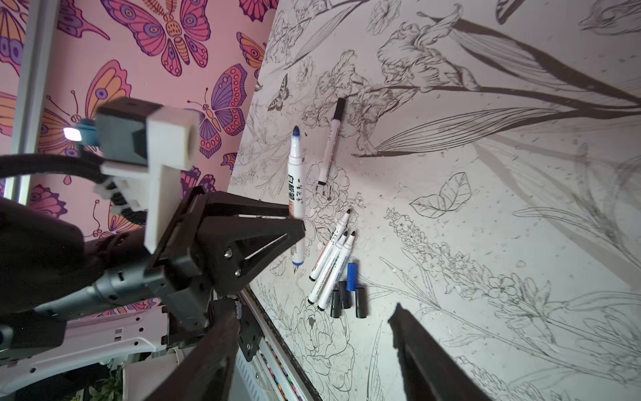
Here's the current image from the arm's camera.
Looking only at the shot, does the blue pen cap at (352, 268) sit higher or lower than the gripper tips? higher
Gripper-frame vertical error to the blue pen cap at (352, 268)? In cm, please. down by 14
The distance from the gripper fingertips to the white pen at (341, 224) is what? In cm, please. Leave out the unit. 24
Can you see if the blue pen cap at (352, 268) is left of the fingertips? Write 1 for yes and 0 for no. 0
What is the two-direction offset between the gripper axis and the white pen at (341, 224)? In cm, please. right by 4, then down by 10
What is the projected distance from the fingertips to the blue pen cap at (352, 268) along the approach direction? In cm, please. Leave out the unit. 18
